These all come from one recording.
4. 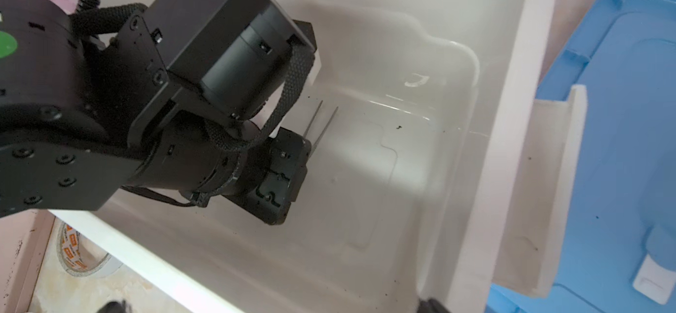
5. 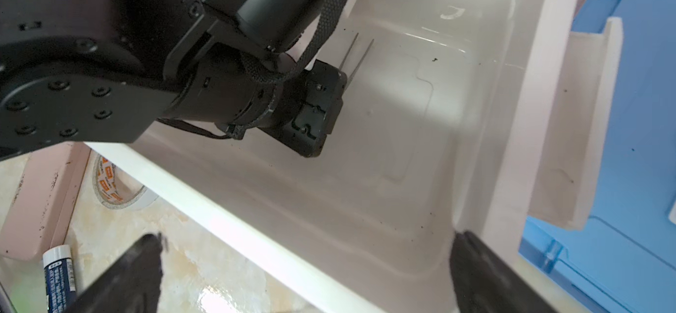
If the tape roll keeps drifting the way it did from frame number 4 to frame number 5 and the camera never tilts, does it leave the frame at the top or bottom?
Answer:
Top.
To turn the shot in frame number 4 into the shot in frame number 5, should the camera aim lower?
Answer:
Yes.
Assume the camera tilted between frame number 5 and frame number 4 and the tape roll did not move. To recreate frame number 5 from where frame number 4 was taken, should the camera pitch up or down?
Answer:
Down.
